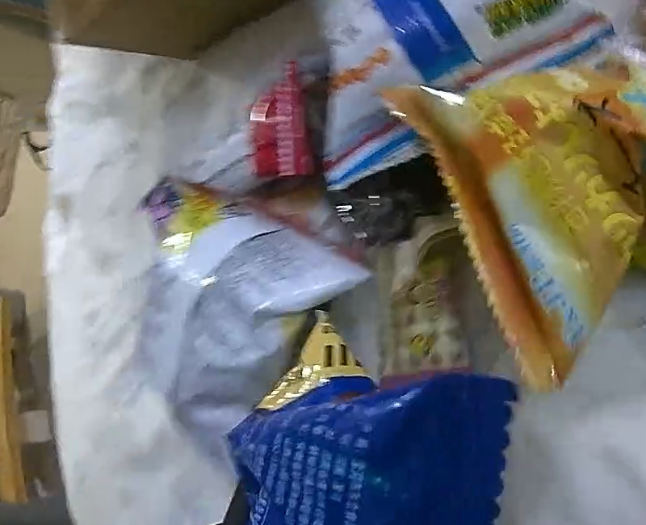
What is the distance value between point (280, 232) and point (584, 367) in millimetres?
108

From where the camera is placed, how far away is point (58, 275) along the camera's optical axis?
0.352 meters

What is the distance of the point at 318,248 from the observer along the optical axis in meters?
0.158

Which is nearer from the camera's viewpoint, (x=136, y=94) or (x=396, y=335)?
(x=396, y=335)

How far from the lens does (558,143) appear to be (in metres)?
0.100

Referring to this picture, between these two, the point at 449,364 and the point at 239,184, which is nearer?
the point at 449,364

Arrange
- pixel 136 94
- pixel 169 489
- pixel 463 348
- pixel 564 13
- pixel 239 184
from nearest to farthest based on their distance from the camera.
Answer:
pixel 564 13 → pixel 463 348 → pixel 239 184 → pixel 169 489 → pixel 136 94

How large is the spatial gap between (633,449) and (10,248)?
7.085ft

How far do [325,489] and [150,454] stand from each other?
0.212 meters

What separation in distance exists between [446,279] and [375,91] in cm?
6.5

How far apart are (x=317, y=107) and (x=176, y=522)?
0.207m

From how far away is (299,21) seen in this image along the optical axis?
0.780 ft

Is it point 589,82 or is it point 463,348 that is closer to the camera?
point 589,82

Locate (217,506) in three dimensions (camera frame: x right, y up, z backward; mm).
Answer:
(-50, -112, -207)

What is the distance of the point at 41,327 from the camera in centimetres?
145.1

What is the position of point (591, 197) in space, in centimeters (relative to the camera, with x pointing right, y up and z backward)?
(5.9, 1.7, -10.0)

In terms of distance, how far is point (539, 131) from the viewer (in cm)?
10.1

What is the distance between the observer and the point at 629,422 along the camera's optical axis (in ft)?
0.404

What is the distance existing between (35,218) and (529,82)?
188.1 cm

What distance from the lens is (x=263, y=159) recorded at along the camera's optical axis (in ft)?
0.623

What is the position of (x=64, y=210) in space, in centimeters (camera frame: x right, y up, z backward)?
(-20.0, 4.8, -35.1)

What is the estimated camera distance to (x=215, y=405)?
16.0cm

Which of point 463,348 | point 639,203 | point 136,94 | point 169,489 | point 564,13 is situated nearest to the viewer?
point 639,203
